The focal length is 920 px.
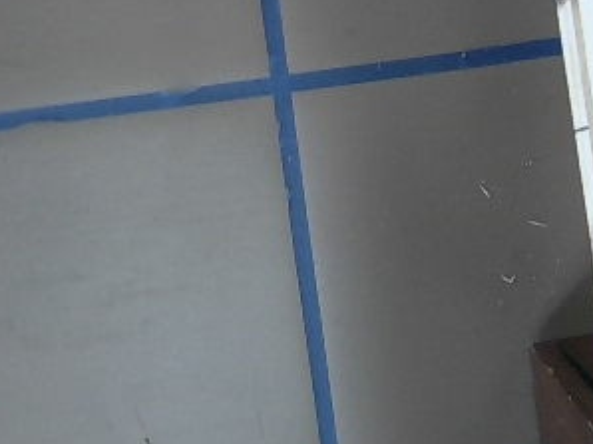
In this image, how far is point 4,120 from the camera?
51.1cm

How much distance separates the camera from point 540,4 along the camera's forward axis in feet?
1.609

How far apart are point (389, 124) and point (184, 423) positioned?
20.4cm

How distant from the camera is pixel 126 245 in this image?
0.516 meters

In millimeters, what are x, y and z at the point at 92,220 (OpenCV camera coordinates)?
(-113, -1, 515)

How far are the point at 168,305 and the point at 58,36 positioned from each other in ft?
0.520

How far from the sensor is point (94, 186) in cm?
51.2

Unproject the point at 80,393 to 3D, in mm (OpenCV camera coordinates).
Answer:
(-122, 97, 527)

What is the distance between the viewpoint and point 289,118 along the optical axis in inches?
19.81

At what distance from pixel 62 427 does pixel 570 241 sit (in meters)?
0.304

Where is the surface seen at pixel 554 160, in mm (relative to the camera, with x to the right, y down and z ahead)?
(141, -34, 499)

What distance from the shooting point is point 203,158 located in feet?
1.666

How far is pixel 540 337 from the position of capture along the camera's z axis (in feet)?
1.677

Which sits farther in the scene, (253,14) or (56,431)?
(56,431)

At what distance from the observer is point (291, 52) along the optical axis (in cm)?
49.9

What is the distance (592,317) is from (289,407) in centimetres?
17.7

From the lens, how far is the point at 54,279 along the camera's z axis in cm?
51.9

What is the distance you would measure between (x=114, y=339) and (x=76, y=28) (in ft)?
0.566

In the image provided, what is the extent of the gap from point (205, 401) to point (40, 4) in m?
0.236
